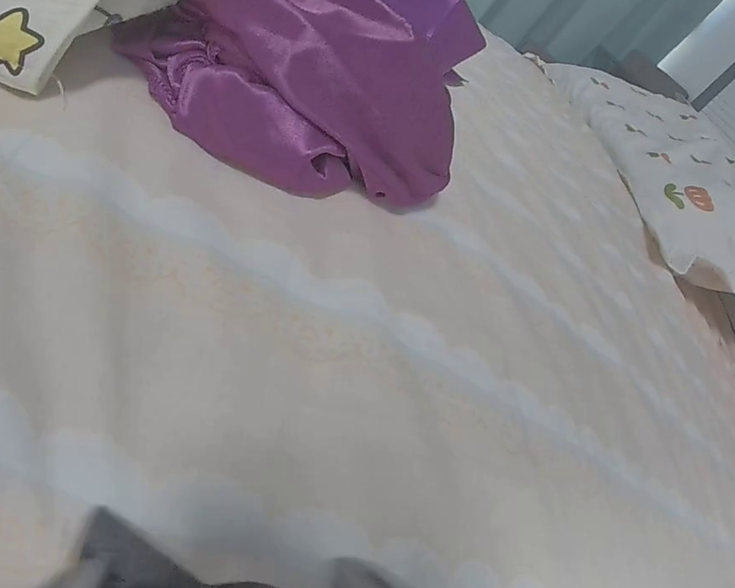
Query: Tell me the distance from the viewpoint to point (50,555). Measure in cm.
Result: Approximately 5.7 cm.
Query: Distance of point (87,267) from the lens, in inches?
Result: About 3.7 in.
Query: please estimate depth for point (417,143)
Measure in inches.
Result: Close to 7.1 in.
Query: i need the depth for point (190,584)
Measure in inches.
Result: Depth: 2.3 in.
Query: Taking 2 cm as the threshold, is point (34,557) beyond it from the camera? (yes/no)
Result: yes
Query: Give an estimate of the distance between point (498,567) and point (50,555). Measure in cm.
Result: Just about 12.7 cm.
